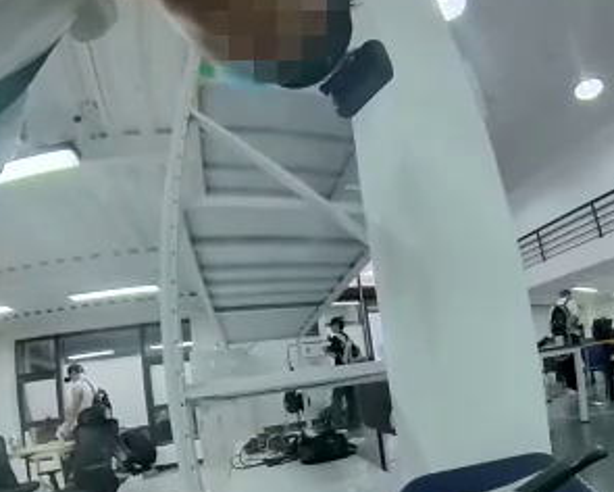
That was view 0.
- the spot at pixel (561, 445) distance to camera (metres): 1.3
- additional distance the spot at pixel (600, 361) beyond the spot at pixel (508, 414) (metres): 1.9
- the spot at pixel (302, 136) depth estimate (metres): 1.2
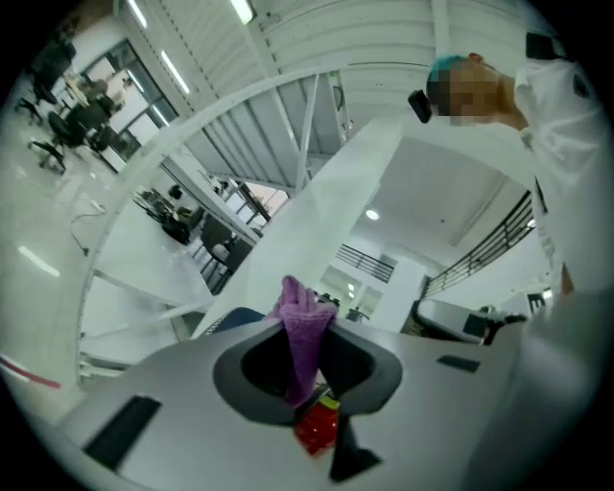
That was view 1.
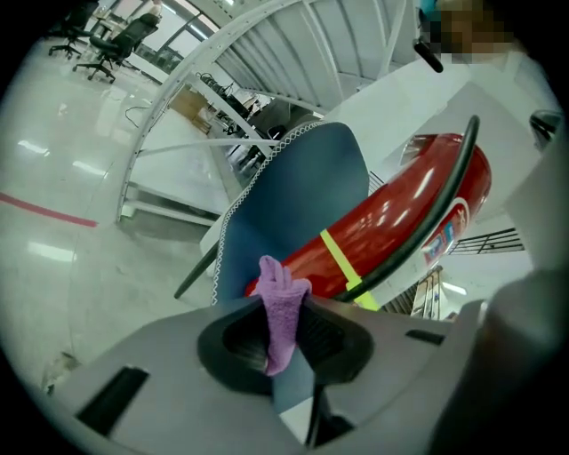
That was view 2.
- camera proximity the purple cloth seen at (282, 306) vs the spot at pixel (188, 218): purple cloth seen at (282, 306)
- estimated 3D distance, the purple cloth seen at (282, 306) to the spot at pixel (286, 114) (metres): 1.5
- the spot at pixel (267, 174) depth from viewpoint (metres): 0.3
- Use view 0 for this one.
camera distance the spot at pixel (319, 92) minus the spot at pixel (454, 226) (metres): 0.5
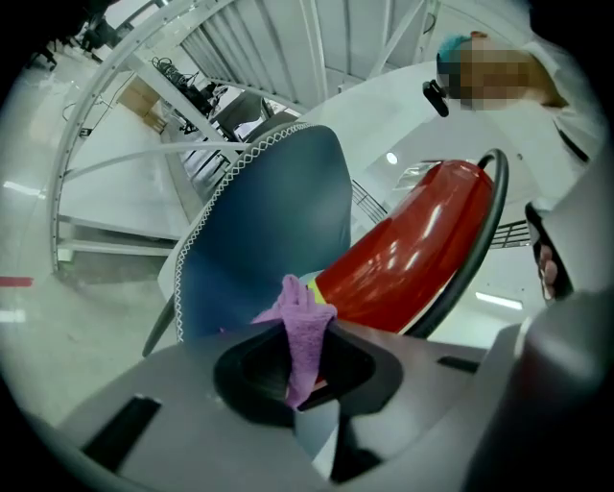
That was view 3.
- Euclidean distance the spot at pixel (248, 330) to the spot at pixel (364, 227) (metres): 6.2
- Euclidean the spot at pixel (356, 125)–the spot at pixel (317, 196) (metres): 0.3
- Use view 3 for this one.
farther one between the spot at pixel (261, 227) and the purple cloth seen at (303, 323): spot at pixel (261, 227)
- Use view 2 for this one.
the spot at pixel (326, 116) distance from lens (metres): 0.4
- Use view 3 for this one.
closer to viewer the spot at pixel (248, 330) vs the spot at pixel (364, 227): spot at pixel (248, 330)
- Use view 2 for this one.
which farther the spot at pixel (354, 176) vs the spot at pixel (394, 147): spot at pixel (394, 147)
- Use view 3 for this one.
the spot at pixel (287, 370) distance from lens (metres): 0.1
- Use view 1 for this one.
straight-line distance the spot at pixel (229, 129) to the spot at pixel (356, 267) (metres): 6.1
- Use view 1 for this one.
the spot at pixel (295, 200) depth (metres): 0.6
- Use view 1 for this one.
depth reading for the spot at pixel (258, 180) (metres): 1.1
